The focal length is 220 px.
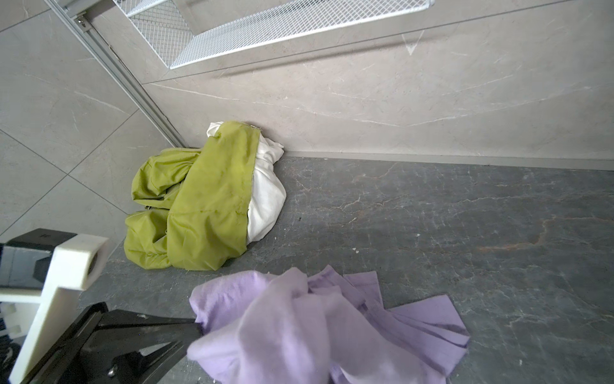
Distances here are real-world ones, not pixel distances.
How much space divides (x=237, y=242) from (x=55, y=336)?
285 mm

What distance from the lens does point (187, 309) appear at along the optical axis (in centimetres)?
42.5

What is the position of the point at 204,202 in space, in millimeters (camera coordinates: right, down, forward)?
(-185, 20, 438)

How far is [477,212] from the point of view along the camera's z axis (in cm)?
36.2

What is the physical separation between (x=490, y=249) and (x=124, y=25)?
2.825 feet

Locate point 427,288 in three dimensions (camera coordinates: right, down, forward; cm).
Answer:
(20.1, 13.8, 32.4)

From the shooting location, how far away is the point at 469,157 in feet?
1.419

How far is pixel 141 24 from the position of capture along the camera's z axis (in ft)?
1.175

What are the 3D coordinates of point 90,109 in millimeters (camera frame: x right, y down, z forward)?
(-564, -213, 591)

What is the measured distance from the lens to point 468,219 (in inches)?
14.20

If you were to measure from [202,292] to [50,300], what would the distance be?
0.342 feet

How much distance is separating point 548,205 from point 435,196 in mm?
151

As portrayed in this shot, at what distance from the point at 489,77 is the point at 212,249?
54.7cm

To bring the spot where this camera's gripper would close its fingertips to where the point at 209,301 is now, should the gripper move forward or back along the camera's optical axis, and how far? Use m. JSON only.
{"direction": "forward", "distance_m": 0.115}

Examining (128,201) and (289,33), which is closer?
(289,33)

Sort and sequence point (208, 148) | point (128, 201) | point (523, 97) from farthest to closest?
point (128, 201), point (208, 148), point (523, 97)

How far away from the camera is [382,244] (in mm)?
381

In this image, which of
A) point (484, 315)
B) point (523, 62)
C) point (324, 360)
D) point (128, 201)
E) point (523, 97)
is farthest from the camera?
point (128, 201)

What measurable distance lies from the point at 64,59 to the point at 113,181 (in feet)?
1.006

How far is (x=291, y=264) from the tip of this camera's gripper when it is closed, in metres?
0.328

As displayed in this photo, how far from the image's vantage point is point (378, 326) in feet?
1.032

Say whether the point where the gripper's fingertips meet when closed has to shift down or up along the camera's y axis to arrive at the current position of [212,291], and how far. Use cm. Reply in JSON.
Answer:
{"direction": "down", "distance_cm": 4.3}

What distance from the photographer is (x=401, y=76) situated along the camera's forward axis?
37.9cm

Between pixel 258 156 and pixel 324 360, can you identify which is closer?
pixel 324 360

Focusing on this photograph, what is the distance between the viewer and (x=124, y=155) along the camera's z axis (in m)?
0.672

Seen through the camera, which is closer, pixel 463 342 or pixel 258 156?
pixel 463 342

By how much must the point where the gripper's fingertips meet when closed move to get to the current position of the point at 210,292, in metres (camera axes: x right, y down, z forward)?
(-0.083, 0.044, 0.120)
